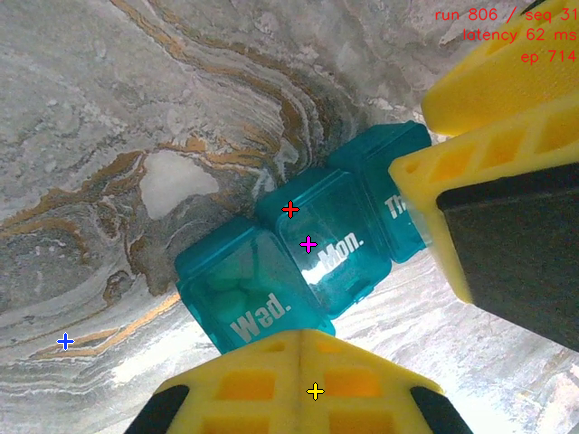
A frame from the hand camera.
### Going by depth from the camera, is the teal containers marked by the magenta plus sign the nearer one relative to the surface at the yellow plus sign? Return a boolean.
False

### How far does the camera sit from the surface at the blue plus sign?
0.098 meters

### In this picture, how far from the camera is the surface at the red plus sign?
0.094 meters

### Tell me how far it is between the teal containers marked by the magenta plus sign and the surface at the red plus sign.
0.011 meters

